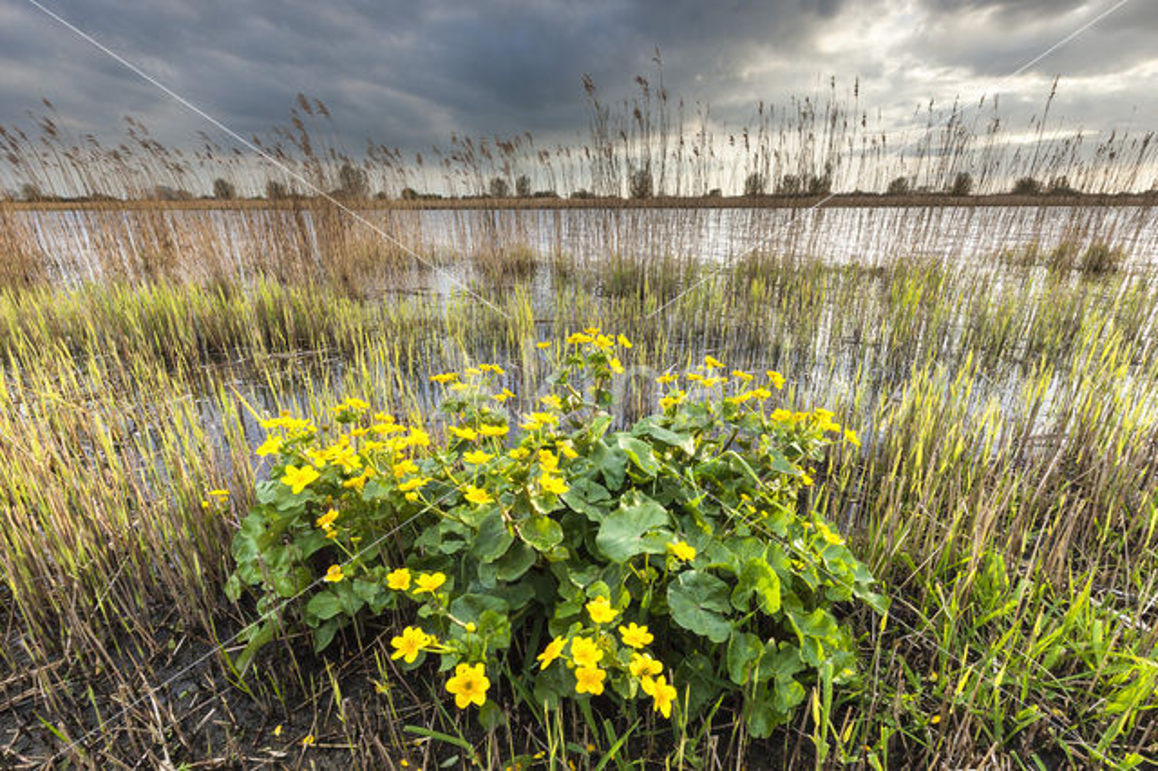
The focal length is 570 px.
How wide must the gripper open to fit around the green leaf seen at [701, 605] (cm)? 7.4 cm
What size is the yellow flower cluster seen at [596, 657] along its longest edge (cm)? 10.6 cm
If I'm looking through this camera, how far away is the yellow flower cluster seen at [596, 657] (cm)? 45.5 cm
